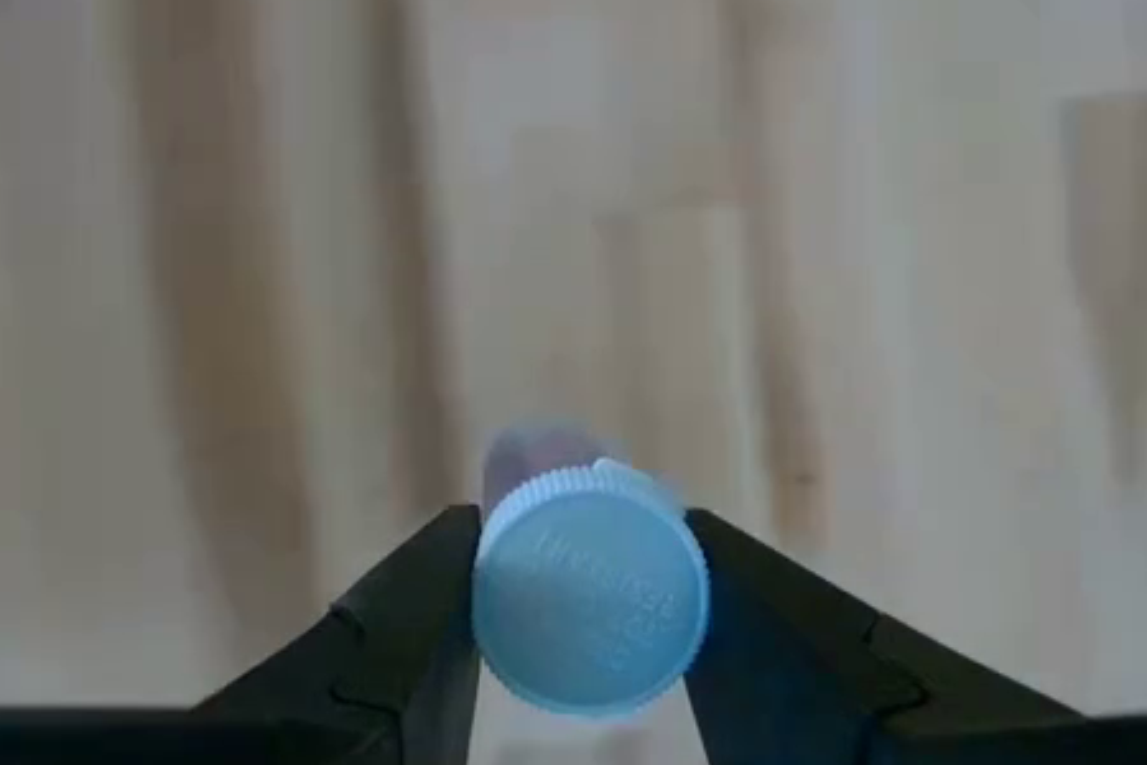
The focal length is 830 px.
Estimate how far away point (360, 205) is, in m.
0.242
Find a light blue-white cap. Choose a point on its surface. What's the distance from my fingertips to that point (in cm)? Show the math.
Where the fingertips would meet: at (591, 549), depth ≈ 11.0 cm
Light blue-white cap: at (592, 567), depth ≈ 9.1 cm
Ahead = object depth - fingertip depth = 9.1 - 11.0 = -1.9 cm
Right of the fingertips ≈ -0.2 cm
Down from the fingertips ≈ -0.1 cm
Distance = √(ahead² + right² + down²) = √((-1.9)² + (-0.2)² + (-0.1)²) = 1.9 cm
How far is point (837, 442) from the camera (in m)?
0.241
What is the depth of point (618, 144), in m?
0.239
